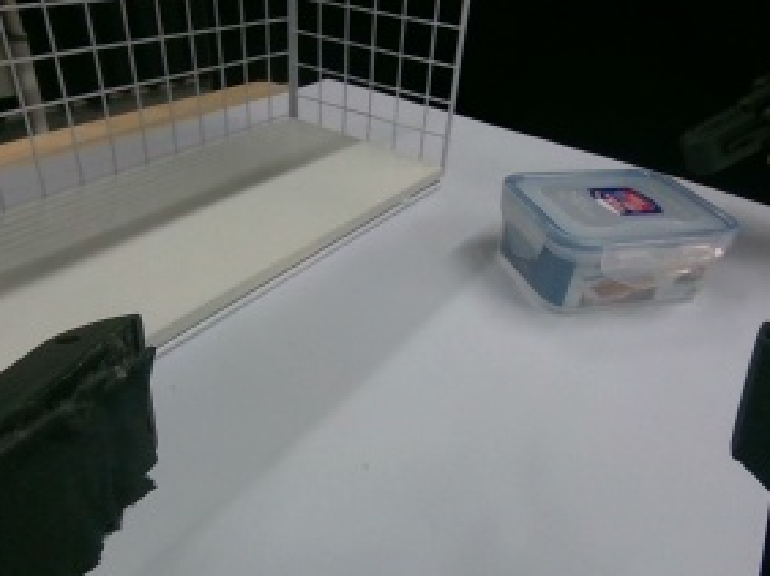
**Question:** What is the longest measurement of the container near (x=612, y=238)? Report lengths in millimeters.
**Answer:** 131mm.

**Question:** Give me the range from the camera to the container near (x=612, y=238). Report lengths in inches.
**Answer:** 12.5in.

